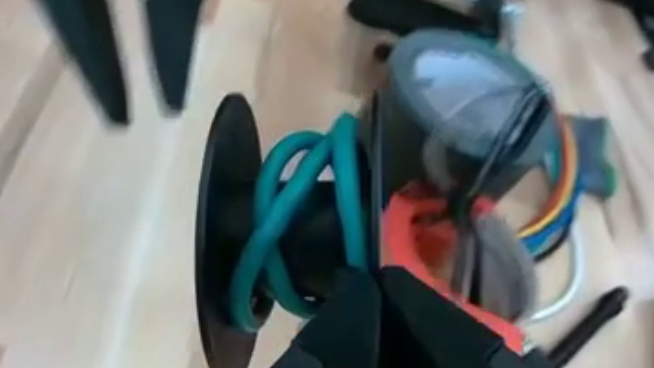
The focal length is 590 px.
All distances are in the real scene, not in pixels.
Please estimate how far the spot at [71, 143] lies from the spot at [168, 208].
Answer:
63 millimeters
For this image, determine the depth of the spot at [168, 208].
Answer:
307 millimeters
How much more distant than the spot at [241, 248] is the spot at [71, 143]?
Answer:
179 millimeters
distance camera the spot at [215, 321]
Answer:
123 millimeters
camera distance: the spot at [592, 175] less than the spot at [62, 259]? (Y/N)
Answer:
N
